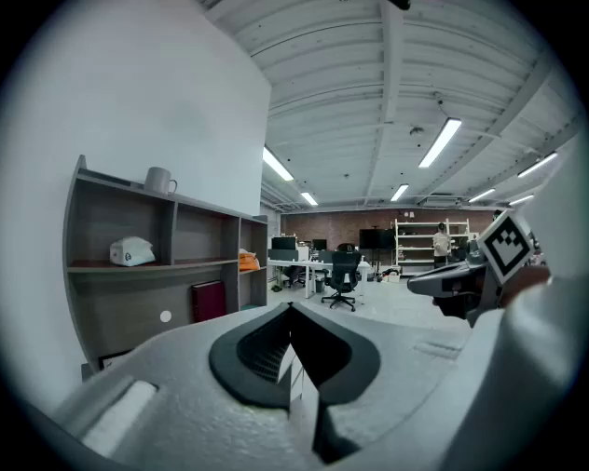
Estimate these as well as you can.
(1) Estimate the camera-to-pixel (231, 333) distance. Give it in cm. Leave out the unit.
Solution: 6.2
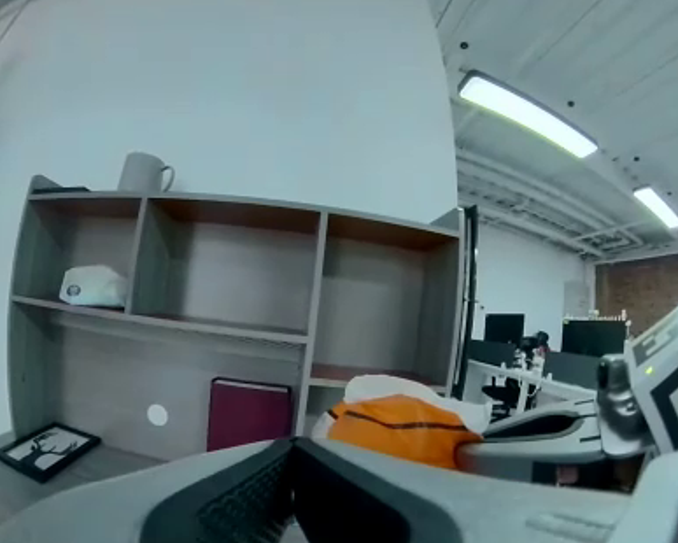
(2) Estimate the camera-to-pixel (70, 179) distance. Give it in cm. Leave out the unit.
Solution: 46.0
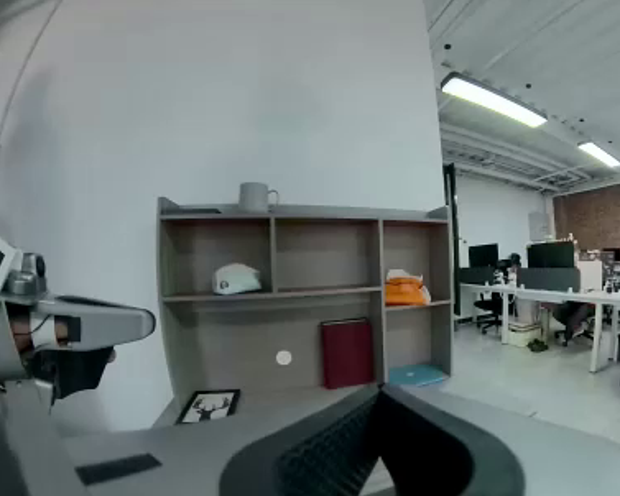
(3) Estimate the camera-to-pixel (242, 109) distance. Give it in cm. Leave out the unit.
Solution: 83.5
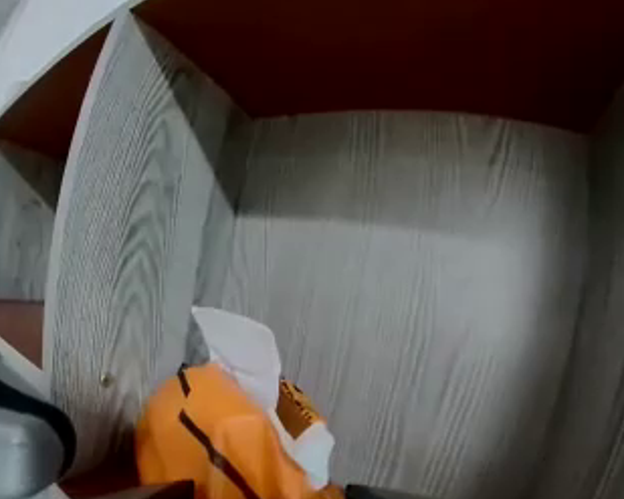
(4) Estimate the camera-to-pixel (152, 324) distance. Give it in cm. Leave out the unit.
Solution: 17.1
